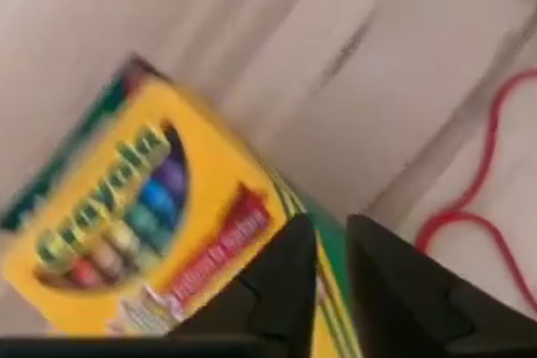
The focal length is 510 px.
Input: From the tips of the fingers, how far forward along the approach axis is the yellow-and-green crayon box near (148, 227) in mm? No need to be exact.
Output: The forward distance from the fingertips along the gripper's pointing direction to the yellow-and-green crayon box near (148, 227) is 29 millimetres.
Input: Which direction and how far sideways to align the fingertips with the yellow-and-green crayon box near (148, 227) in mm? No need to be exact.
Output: With respect to the gripper tips, the lateral displacement of the yellow-and-green crayon box near (148, 227) is 48 millimetres left.
